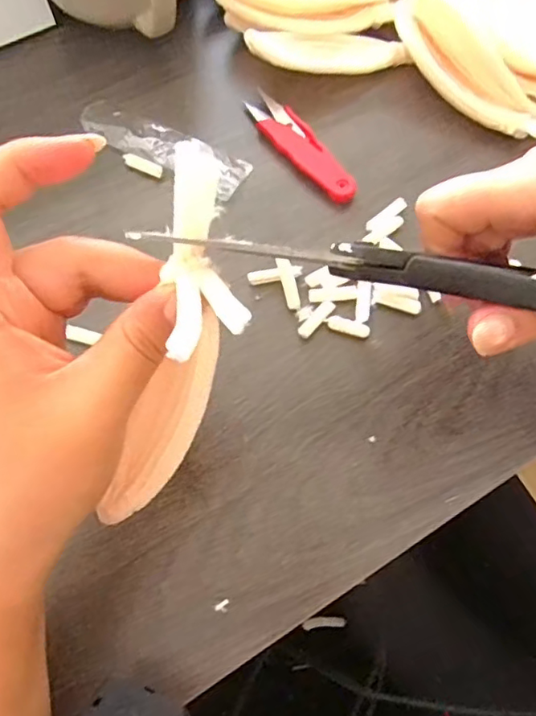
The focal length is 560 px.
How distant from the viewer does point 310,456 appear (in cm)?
29.2

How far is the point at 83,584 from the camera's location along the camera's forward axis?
269 mm

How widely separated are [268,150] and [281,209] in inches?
1.84

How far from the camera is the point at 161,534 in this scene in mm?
278

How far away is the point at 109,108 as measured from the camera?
14.68 inches

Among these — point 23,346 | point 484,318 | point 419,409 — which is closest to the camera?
point 23,346

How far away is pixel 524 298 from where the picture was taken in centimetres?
19.6

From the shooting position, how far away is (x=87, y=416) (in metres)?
0.178

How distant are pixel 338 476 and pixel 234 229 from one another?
15.9 cm

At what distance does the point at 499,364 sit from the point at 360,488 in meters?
0.105

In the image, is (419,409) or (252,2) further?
(252,2)

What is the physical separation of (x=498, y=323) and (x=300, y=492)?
134 millimetres

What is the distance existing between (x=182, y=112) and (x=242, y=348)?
0.178m

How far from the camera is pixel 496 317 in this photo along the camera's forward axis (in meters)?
0.199

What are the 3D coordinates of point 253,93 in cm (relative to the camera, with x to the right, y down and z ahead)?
(-1.0, -18.1, 38.1)

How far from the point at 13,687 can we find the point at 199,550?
0.328 feet

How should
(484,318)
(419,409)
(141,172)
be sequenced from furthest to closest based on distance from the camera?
1. (141,172)
2. (419,409)
3. (484,318)

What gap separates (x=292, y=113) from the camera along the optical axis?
37.2 centimetres

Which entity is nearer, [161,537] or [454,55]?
[161,537]

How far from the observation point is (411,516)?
0.281 m

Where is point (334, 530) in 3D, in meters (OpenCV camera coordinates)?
(0.033, 0.084, 0.278)

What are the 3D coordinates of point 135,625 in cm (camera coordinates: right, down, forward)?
(-6.1, 12.3, 26.3)

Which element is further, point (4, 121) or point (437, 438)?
point (4, 121)
